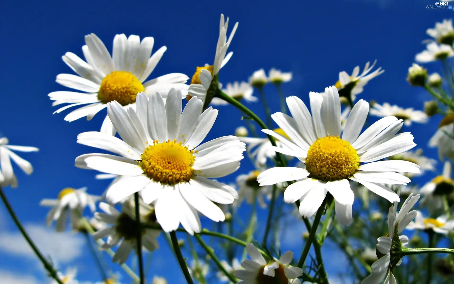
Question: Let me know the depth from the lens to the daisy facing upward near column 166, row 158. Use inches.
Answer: The camera is 5.5 inches from the daisy facing upward near column 166, row 158.

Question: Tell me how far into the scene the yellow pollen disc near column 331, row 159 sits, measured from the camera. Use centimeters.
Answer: The depth is 14.2 centimeters.

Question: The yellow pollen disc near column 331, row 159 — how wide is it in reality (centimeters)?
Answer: About 1.3 centimeters, judging by the image.

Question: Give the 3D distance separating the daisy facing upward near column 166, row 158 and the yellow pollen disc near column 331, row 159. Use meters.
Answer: 0.039 meters or so.

